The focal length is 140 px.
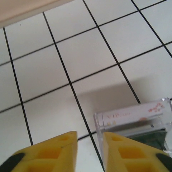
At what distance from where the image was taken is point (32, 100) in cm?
27.0

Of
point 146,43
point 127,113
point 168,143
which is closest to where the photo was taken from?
point 127,113

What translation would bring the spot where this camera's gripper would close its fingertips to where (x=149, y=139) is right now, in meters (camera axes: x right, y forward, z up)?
(0.084, 0.096, -0.039)

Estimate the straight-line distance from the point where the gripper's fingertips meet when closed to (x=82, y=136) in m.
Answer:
0.154

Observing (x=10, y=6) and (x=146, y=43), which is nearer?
(x=146, y=43)

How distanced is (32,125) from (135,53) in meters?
0.237

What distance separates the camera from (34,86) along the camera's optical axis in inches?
10.96

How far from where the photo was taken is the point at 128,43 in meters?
0.288

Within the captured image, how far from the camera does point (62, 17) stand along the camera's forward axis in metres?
0.329

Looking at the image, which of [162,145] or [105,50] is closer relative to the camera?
[162,145]

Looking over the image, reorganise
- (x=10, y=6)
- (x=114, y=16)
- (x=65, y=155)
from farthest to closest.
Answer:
(x=10, y=6)
(x=114, y=16)
(x=65, y=155)

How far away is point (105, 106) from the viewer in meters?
0.251

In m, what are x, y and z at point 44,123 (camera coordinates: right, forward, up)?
(-0.074, 0.253, -0.067)

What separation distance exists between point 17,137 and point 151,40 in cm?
31.5

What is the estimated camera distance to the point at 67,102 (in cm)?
26.1

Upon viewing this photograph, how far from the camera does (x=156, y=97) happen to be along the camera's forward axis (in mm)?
247

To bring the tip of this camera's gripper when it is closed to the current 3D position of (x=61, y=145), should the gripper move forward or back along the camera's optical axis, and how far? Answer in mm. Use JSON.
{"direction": "back", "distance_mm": 22}

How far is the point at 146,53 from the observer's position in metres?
0.276

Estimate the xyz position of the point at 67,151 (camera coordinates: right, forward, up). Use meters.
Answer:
(-0.009, 0.066, -0.031)

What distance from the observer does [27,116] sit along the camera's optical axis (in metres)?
0.260

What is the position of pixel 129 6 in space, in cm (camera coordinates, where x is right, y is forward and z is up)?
(9.8, 31.9, 18.0)

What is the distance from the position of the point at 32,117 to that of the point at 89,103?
0.352 feet

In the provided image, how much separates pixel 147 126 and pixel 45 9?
33.9 centimetres

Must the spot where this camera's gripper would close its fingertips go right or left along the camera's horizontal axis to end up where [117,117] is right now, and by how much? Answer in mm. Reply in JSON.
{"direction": "right", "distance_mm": 40}

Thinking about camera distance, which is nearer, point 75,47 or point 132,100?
point 132,100

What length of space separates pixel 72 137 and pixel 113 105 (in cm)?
17.9

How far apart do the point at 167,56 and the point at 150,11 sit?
0.115 meters
